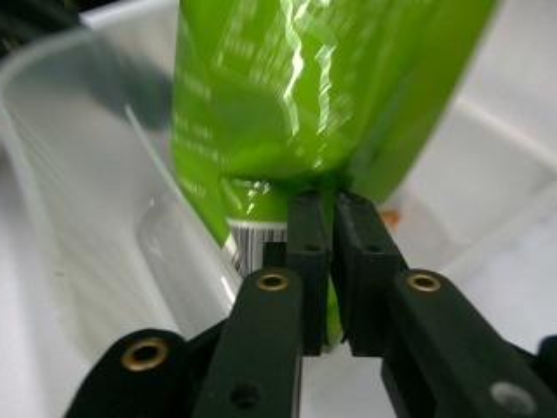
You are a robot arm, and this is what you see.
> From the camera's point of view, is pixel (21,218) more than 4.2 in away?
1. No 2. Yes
2
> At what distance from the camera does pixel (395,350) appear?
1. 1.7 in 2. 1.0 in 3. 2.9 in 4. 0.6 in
3
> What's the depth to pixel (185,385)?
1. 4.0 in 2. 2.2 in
2
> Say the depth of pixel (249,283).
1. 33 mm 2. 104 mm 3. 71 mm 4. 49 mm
3
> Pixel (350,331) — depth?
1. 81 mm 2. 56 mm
1
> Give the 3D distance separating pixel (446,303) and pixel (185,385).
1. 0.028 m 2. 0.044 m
2
